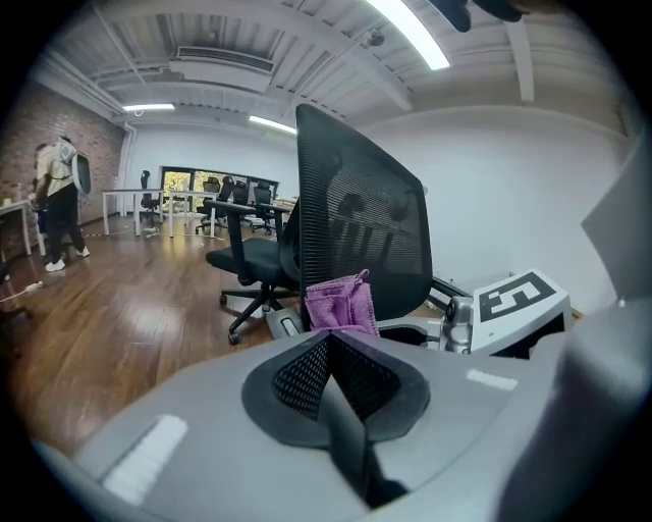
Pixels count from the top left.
- Which is nearer to the camera, would you say: the surface at <446, 256> or the surface at <295, 183>?
= surface at <446, 256>
- How far from the surface at <390, 147> is the surface at <465, 233> (meters)?
= 1.82
- What's the z-distance of the surface at <424, 150> from the camera (meters)?
= 1.71
- How far is the surface at <390, 147> from me, looking through this camera (meters)?
= 2.16
- Tell me if the surface at <374, 276> is beyond 0.12 m from the camera. Answer yes or no.
= yes
- What's the distance to the surface at <221, 279> from the camera position (meters)?
= 1.28
